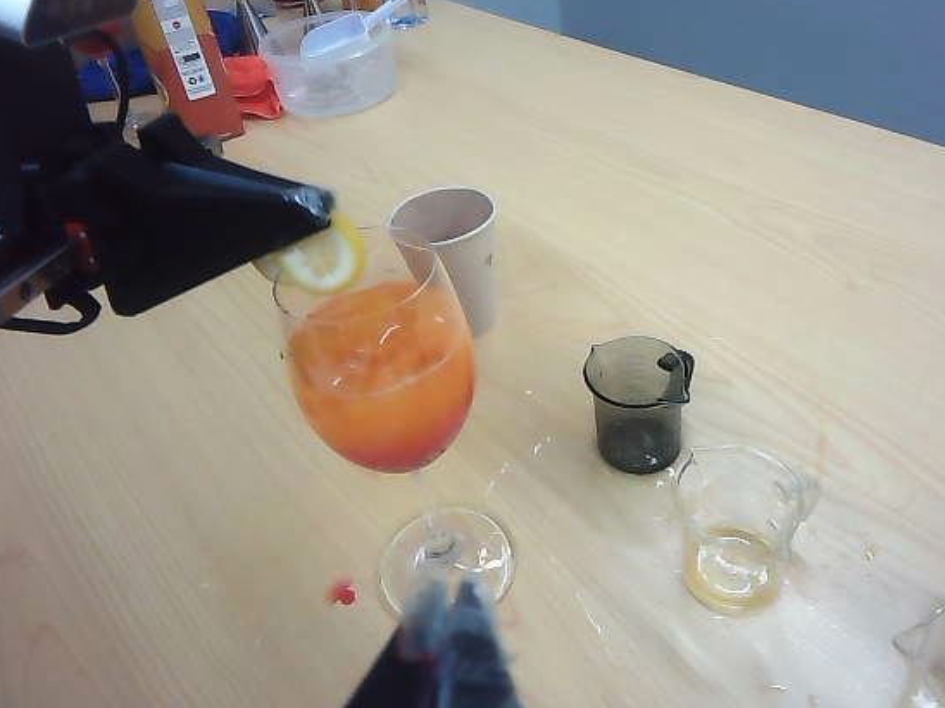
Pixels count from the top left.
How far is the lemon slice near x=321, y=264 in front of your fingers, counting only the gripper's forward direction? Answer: about 21.5 centimeters
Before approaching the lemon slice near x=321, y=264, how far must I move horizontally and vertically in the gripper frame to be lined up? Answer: 7.9 centimeters to the left; 7.6 centimeters down
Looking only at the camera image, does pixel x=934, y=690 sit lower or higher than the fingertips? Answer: lower
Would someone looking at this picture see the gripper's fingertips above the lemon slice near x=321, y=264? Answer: no
